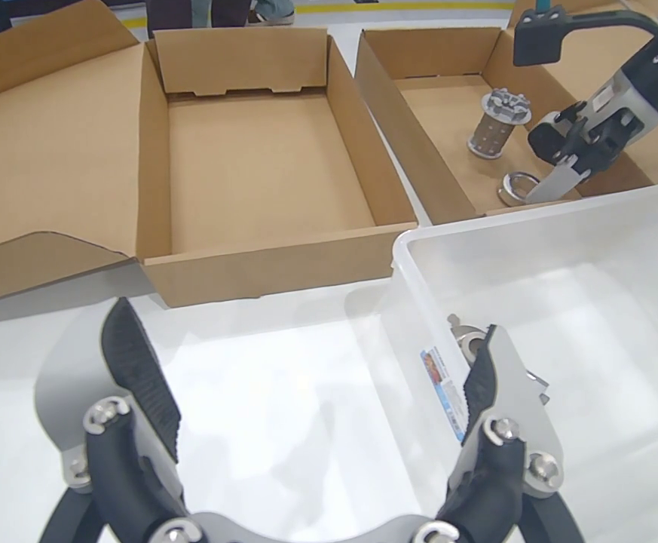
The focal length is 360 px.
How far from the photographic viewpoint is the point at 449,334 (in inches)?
8.70

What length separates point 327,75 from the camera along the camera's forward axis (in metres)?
0.480

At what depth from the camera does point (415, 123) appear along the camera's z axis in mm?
397

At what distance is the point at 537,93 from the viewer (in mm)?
484

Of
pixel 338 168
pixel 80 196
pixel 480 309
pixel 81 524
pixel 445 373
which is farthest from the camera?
pixel 338 168

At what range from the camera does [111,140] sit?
314 mm

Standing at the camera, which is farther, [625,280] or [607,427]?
[625,280]

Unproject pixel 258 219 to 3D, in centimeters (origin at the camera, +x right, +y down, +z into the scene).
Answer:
(-7.0, -5.2, 36.5)

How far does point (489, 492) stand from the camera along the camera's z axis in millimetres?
71

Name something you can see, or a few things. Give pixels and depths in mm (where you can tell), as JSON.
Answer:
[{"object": "clear plastic bin", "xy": [606, 259]}, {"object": "hub", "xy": [497, 123], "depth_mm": 432}, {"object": "ring", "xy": [515, 185]}]

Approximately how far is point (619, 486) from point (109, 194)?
1.505 feet

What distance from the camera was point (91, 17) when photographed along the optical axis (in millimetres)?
364

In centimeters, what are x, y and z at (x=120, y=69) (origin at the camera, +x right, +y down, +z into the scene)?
(-21.9, -21.4, 37.3)

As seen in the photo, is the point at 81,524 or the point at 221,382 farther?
the point at 221,382

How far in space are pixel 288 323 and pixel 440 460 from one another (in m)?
0.157

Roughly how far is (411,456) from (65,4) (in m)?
2.027

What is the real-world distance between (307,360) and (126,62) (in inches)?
14.40

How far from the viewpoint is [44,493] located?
214 millimetres
